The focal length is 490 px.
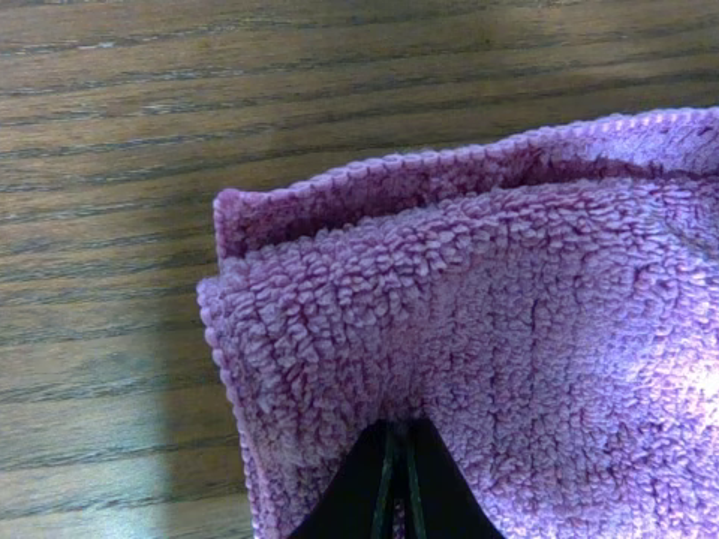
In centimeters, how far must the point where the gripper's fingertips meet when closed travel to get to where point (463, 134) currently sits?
6.3

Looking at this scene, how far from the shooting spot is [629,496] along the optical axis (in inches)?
3.51

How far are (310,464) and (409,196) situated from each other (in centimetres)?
5.1

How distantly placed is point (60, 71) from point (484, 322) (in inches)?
3.48

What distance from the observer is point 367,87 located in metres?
0.094

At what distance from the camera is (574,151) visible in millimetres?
87

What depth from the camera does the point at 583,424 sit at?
0.288 feet

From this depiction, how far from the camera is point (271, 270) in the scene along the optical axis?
8.4cm

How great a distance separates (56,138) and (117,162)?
0.011 metres

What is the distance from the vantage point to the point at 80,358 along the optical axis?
3.73 inches

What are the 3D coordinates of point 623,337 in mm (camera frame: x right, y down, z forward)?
(47, 12, 83)

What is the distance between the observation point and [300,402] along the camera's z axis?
82 mm

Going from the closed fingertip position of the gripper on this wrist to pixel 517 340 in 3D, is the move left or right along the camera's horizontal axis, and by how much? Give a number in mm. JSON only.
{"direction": "right", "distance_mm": 22}

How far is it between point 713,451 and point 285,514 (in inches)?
3.17

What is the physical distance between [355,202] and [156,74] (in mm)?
44

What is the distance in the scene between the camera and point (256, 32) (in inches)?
3.65

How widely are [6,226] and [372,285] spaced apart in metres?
0.068

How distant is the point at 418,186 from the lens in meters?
0.088

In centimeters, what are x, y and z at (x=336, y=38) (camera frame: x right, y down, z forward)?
(-0.4, -4.4, 9.4)

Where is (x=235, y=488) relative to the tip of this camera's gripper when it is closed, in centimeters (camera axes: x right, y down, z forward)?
(-3.1, 0.9, 0.3)

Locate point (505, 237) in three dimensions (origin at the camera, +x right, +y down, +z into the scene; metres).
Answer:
(0.025, -0.006, 0.081)
